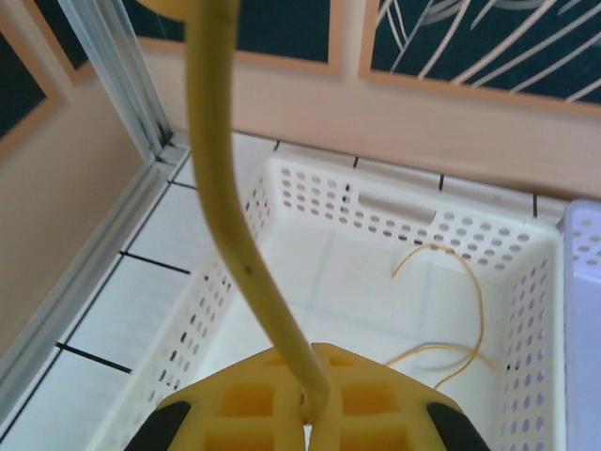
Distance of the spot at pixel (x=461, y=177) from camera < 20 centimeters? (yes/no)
No
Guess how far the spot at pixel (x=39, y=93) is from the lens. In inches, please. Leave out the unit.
13.7
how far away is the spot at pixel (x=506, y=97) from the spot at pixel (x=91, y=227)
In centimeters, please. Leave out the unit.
45.9
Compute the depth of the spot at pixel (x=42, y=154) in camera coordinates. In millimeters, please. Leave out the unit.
362
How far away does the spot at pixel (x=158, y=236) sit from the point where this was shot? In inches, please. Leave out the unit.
15.4
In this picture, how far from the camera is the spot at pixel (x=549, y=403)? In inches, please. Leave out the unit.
8.8
